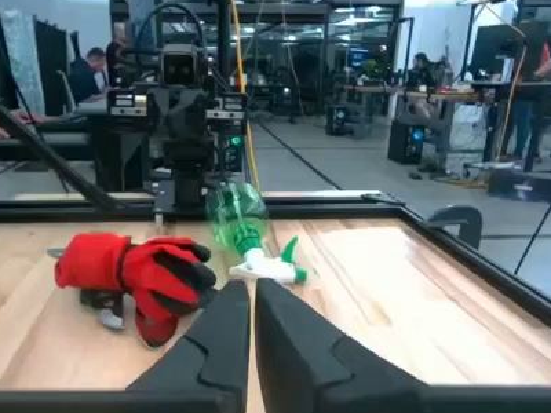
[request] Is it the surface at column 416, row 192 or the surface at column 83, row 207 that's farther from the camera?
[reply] the surface at column 416, row 192
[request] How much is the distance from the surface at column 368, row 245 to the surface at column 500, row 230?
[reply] 3.13 m
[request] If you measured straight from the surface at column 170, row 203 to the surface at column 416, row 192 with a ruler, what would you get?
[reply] 3.74 m
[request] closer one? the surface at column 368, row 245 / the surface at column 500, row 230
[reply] the surface at column 368, row 245
